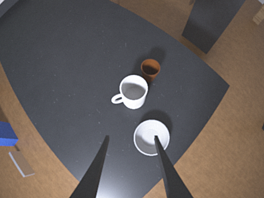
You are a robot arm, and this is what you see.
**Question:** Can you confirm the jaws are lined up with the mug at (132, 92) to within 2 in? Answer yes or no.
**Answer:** yes

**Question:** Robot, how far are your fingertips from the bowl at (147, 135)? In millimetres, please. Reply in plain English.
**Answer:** The bowl at (147, 135) is located 346 mm from the end effector's fingertips.

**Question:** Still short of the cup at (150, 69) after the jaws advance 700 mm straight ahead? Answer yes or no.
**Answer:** no

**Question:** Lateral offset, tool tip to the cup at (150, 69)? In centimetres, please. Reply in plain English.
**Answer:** Taken left-right from the claw, the cup at (150, 69) is located 7.3 cm right.

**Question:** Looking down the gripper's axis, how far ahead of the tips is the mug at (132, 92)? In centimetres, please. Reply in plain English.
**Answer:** Moving straight along its axis, the tool tip reaches the level of the mug at (132, 92) after 38.1 cm.

